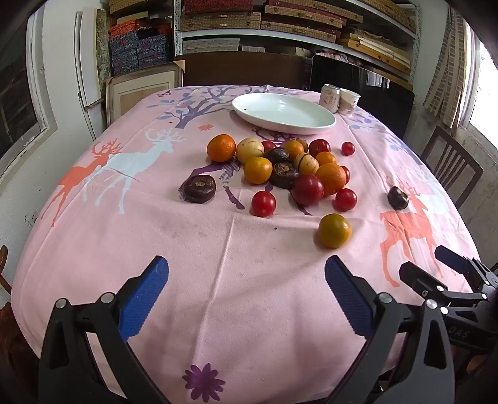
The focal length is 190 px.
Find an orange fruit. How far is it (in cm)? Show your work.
Pixel: (220, 150)
Endpoints: (208, 156), (234, 140)
Size in the image = √((234 - 208)² + (156 - 140)²) = 31 px
Physical size ≈ 4.5 cm
Distance from the camera = focal length × physical size / size in the image = 190 × 4.5 / 31 = 27.6 cm
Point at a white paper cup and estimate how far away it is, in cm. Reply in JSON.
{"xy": [348, 101], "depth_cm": 48.2}
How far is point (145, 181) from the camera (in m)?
0.253
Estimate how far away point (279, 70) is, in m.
1.044
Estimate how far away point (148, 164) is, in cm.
28.1
